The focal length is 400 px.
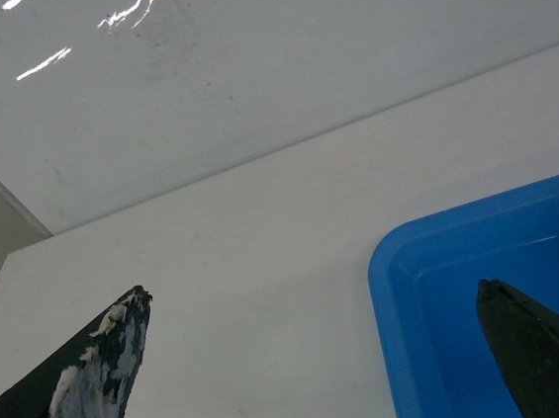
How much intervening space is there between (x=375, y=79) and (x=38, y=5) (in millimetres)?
314

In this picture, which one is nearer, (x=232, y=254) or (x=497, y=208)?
(x=497, y=208)

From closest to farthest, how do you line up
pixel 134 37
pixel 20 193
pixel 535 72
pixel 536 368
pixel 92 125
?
pixel 536 368
pixel 535 72
pixel 134 37
pixel 92 125
pixel 20 193

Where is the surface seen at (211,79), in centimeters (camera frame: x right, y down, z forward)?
(-6.6, -12.6, 38.8)

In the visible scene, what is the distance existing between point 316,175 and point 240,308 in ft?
0.44

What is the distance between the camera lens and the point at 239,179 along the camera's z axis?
1.347 feet

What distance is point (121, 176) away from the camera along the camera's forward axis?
0.48m

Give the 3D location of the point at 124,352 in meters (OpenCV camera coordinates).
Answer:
(-0.033, 0.031, 0.085)

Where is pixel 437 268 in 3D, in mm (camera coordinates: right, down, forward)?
(101, 38, 256)

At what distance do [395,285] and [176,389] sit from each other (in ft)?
0.61

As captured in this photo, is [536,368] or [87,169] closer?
[536,368]

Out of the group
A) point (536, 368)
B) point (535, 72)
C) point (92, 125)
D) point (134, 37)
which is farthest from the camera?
point (92, 125)

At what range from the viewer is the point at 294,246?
1.078 ft

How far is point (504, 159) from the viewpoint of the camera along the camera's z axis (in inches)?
11.10

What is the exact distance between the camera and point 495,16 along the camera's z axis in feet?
1.07

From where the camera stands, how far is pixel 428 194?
0.29 m

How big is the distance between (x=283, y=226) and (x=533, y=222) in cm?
18.5

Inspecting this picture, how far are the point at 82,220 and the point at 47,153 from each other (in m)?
0.10

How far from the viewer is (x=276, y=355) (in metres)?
0.28

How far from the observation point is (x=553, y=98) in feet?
0.96

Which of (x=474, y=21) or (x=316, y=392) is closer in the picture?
(x=316, y=392)

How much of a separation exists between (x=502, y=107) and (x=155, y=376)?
34.9cm

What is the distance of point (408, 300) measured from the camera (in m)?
0.24
